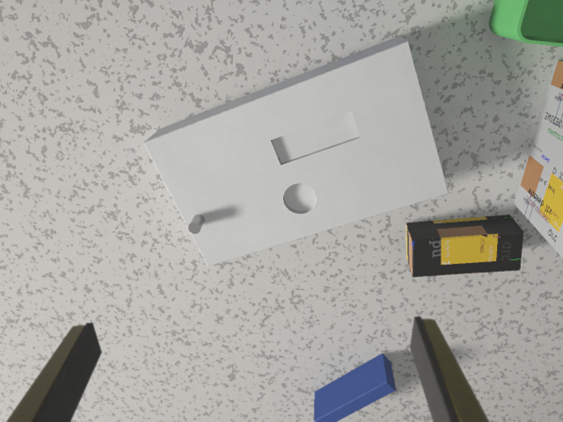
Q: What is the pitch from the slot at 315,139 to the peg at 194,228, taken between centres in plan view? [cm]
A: 9
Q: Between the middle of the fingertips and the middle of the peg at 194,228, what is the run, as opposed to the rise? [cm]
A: 8
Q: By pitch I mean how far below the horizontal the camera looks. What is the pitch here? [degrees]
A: 64
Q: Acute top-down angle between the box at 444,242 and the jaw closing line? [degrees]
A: 6
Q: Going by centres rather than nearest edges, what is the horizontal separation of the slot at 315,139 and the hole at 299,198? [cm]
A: 4
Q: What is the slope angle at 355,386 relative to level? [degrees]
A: 90
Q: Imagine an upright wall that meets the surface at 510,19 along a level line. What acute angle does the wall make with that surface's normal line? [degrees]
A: 90
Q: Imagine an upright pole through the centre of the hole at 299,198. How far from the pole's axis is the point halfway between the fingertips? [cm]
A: 4
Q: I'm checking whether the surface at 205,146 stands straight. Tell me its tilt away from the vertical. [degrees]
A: 90
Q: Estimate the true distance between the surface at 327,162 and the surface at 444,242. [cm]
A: 9
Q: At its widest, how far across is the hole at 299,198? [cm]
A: 2
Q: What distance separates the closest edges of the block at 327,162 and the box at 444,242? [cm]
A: 3
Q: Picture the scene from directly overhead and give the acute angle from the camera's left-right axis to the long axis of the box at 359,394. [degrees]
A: 41
